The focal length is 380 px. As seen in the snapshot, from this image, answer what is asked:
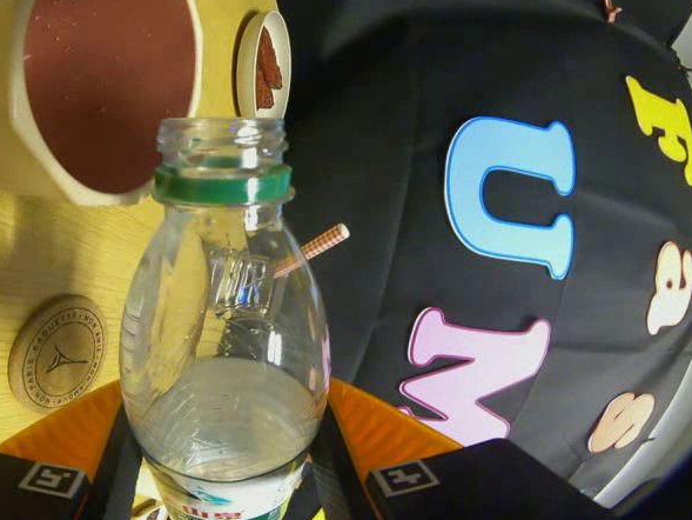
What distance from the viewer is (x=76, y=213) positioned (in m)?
0.19

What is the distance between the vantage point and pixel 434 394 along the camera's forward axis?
0.62 metres

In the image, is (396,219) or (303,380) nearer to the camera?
(303,380)

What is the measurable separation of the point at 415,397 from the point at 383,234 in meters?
0.32

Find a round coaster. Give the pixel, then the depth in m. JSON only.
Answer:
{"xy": [58, 353], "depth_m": 0.181}

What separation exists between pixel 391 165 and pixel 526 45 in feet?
1.73

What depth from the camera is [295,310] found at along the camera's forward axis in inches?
3.73

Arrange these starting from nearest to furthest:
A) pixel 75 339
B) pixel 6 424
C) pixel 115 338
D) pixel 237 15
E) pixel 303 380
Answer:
pixel 303 380 < pixel 6 424 < pixel 75 339 < pixel 115 338 < pixel 237 15

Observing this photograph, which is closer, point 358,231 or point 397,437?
point 397,437

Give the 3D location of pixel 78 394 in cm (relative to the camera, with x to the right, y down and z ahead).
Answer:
(-17.2, 11.5, 20.2)

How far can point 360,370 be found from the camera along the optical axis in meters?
0.62

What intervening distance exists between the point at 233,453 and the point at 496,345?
0.63m

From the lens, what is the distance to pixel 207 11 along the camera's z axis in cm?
30.2

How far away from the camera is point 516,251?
64.6cm

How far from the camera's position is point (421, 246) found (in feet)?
2.10

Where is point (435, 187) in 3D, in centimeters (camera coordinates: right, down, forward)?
(16.1, -13.7, 65.2)

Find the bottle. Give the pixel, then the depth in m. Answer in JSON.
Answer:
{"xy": [223, 333], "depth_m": 0.086}

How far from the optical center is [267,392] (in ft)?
0.30

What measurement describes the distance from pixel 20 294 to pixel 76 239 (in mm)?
60

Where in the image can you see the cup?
[32, 74]
